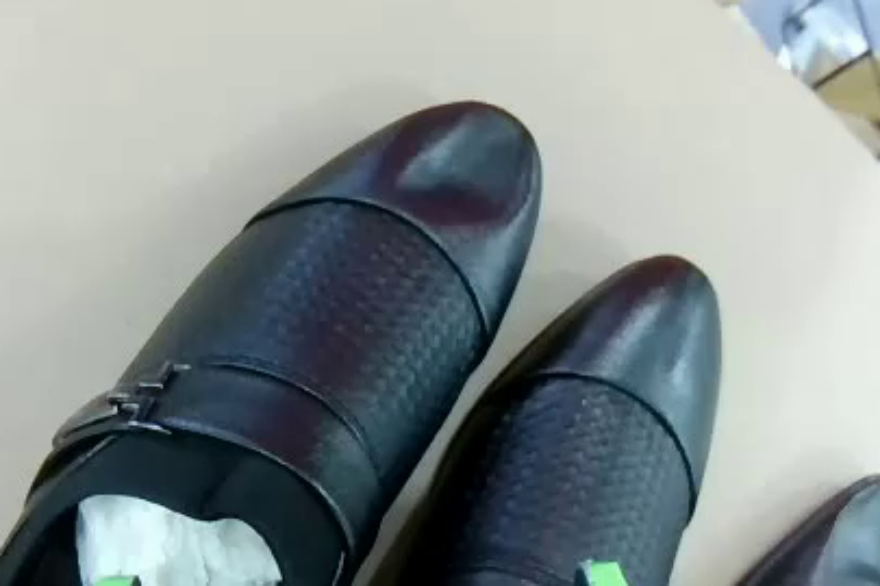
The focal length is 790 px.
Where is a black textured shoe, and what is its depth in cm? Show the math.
Pixel: (296, 380)
Opposite edges: (124, 376), (377, 524)
Size in the image = sqrt((377 - 124)^2 + (524 - 376)^2) = 293 px
Real size ≈ 7.4 cm
Depth = focal length * real size / size in the image = 790 * 7.4 / 293 = 20.0 cm
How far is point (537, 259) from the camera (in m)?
0.283
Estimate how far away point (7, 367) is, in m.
0.247
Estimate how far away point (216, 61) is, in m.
0.276
